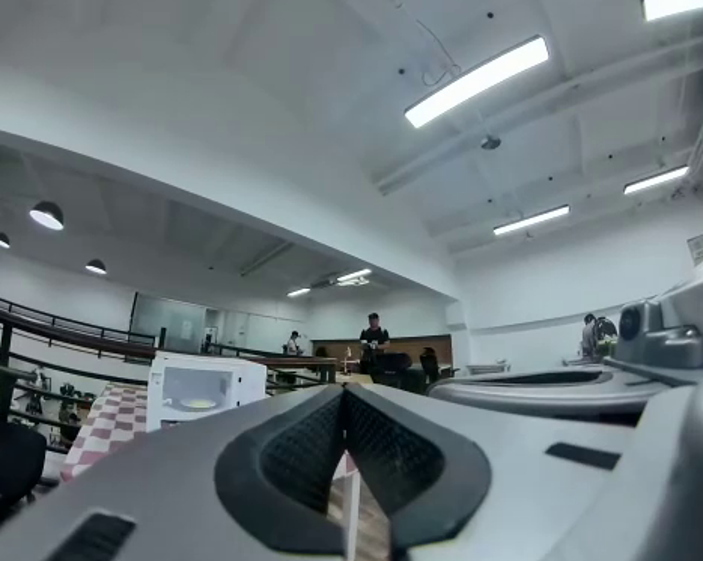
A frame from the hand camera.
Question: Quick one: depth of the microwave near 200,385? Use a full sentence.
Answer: The microwave near 200,385 appears at a camera distance of 0.90 m.

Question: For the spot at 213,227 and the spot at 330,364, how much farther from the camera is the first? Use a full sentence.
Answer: Subtracting the depth of the spot at 330,364 from that of the spot at 213,227 gives 2.25 m.

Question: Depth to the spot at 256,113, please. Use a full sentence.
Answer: Along the camera's viewing axis, the spot at 256,113 is 2.02 m out.

